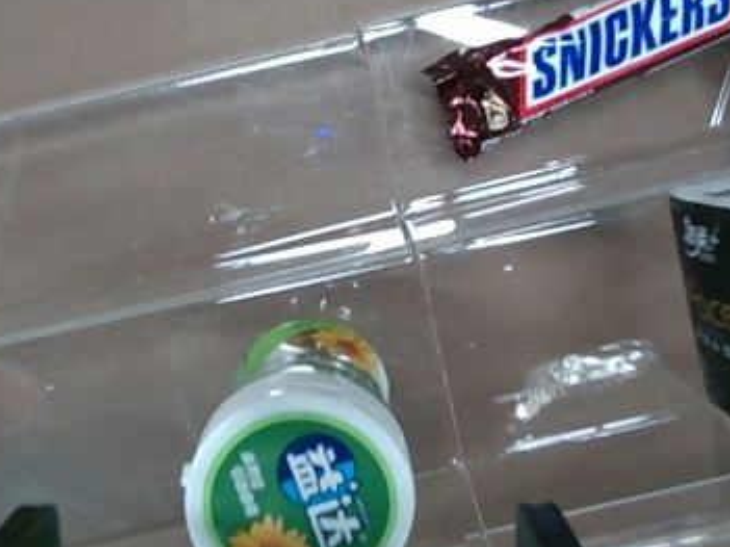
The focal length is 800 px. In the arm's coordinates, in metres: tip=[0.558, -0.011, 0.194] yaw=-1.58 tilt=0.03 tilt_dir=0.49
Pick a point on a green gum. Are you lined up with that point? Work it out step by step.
Green gum: pixel (300, 493)
Going straight down, the gripper lands at: (306, 455)
Error right in the picture ~ -0.002 m
Error up in the picture ~ -0.010 m
Picture right, in the arm's axes = (cos(yaw), sin(yaw)) = (cos(-1.58), sin(-1.58)) = (-0.009, -1.000)
Picture up, in the arm's axes = (-sin(yaw), cos(yaw)) = (1.000, -0.009)
Move = error right * picture right + error up * picture up = -0.002 * (-0.009, -1.000) + (-0.010) * (1.000, -0.009) = (-0.010, 0.002) m
Goal = tip + move = (0.558, -0.011) + (-0.010, 0.002) = (0.548, -0.009) m
Distance to move = sqrt((-0.010)**2 + 0.002**2) = 0.010 m
Lined up (within 0.02 m)? 0.010 < 0.02, so yes
